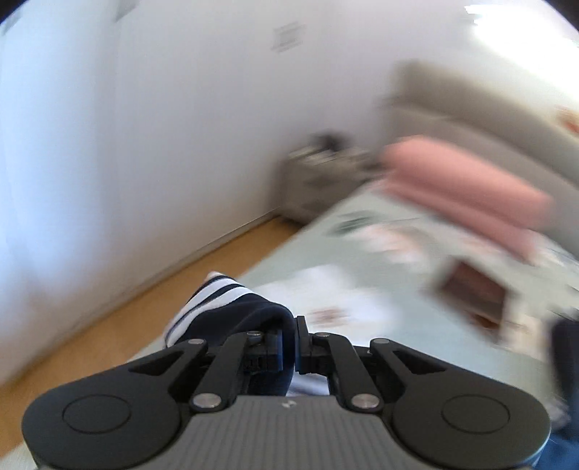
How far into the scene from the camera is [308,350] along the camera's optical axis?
0.335ft

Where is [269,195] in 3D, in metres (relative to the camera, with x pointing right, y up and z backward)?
(-0.095, 0.329, -1.405)

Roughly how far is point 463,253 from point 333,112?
1.250 metres

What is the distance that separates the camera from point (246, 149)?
1.120 meters

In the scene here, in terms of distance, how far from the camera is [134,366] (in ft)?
0.234

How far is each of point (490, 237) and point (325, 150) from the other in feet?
3.487

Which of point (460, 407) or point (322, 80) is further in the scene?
point (322, 80)

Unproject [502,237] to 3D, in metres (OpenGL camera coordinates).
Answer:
(0.682, 0.065, -0.659)

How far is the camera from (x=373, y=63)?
1200mm

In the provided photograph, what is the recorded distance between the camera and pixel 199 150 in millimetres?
918

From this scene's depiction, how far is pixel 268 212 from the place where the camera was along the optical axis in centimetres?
147.2

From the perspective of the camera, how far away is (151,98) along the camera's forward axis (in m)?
0.657

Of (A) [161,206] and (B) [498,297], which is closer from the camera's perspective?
(B) [498,297]

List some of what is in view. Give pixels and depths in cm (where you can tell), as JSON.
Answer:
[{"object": "striped sleeve", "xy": [224, 307]}, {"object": "nightstand", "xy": [318, 180], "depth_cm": 132.3}]

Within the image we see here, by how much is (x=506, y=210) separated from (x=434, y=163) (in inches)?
11.34

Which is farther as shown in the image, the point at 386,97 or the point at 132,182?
the point at 386,97

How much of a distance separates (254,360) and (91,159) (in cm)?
80.8

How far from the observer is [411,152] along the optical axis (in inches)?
30.28
